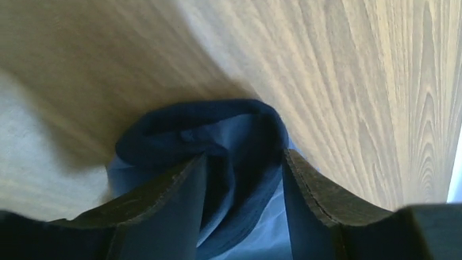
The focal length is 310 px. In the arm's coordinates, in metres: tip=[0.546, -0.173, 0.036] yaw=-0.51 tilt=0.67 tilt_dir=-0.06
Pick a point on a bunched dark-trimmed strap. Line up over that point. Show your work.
Bunched dark-trimmed strap: at (199, 133)
Where the gripper would land: (240, 151)
Gap right in the image ≈ -0.018 m
Gap up in the image ≈ 0.018 m
Image right, in the arm's axes = (cos(yaw), sin(yaw)) = (cos(-0.51), sin(-0.51)) = (0.873, -0.488)
Image up, in the arm's axes = (-sin(yaw), cos(yaw)) = (0.488, 0.873)
Move = gap right · image right + gap up · image up = -0.018 · (0.873, -0.488) + 0.018 · (0.488, 0.873) = (-0.007, 0.024) m
Goal = tip + move = (0.546, -0.173) + (-0.007, 0.024) = (0.539, -0.149) m
Distance to move = √((-0.007)² + 0.024²) = 0.025 m
Lined up to begin with (within 0.02 m)? 0.025 ≥ 0.02, so no
